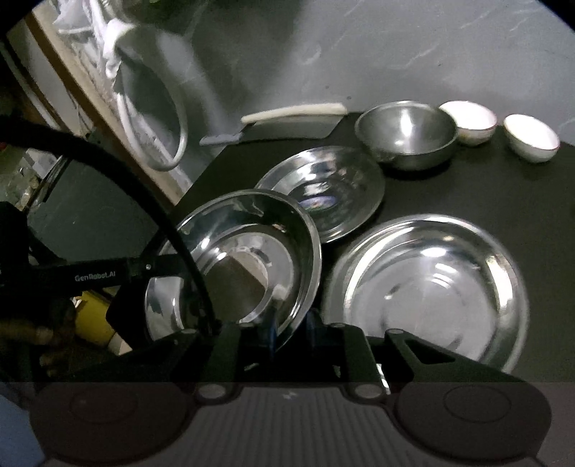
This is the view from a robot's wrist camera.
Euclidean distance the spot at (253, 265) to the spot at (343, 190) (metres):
0.154
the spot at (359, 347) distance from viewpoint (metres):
0.081
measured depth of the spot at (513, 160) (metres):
0.242
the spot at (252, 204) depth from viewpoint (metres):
0.219
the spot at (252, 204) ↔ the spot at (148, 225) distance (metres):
0.926
